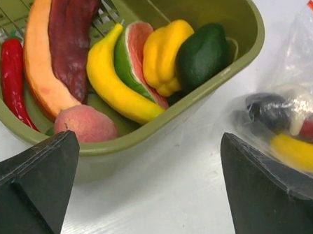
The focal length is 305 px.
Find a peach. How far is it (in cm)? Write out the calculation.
Location: (83, 124)
Edges: (54, 124), (114, 124)
Size in the image = 114 - 54 = 60 px
Real size ~ 5.9 cm
Depth = focal length * real size / size in the image = 305 * 5.9 / 60 = 30.0 cm
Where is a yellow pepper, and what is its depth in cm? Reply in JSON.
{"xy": [165, 55], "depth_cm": 35.6}
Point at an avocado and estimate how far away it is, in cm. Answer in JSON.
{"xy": [202, 55], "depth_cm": 31.7}
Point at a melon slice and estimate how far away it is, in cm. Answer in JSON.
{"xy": [133, 59], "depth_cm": 38.3}
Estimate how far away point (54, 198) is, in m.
0.117
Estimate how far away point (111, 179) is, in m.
0.367
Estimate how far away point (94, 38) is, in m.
0.440
